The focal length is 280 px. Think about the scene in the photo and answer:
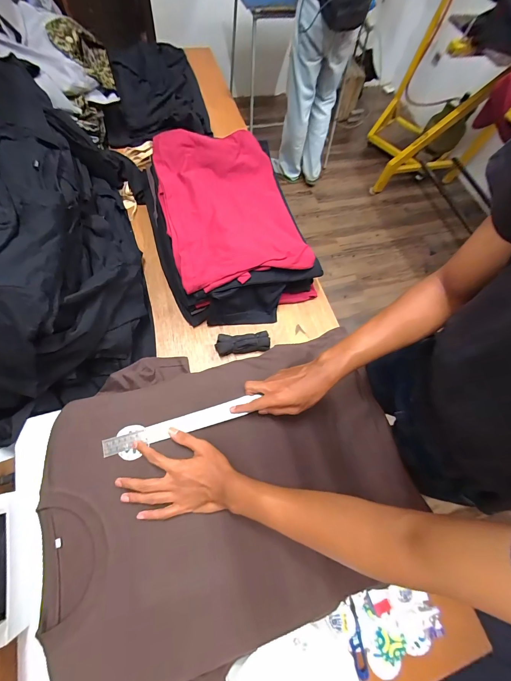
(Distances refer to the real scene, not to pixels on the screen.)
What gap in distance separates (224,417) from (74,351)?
11.40 inches

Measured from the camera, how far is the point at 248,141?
0.806 meters

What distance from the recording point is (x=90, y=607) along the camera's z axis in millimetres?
368

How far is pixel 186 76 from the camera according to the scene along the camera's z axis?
98.0 centimetres

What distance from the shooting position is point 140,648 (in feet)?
1.177

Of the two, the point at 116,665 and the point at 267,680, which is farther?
the point at 267,680

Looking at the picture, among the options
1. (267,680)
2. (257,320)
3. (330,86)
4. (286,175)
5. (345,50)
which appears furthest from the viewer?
(286,175)

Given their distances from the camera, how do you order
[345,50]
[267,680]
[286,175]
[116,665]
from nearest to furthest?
[116,665] → [267,680] → [345,50] → [286,175]

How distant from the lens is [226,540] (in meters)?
0.429

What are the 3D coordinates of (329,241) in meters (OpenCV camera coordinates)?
(0.497, -0.669, 1.928)

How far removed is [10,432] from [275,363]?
0.512 meters

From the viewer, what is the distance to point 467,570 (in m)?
0.251

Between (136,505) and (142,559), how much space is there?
72mm

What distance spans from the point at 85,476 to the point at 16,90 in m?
0.706

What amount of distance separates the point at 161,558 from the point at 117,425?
213 mm

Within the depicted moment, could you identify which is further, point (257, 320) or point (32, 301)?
point (257, 320)

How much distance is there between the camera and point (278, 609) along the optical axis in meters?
0.405

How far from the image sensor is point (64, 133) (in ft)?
1.864

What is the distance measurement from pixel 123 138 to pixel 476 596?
1.214m

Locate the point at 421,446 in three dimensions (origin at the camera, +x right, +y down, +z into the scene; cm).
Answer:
(31.4, 20.3, 54.5)

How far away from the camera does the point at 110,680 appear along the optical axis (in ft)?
1.142

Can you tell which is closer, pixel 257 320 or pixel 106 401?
pixel 106 401

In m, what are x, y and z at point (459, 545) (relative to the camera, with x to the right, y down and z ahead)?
(0.186, 0.189, 0.264)
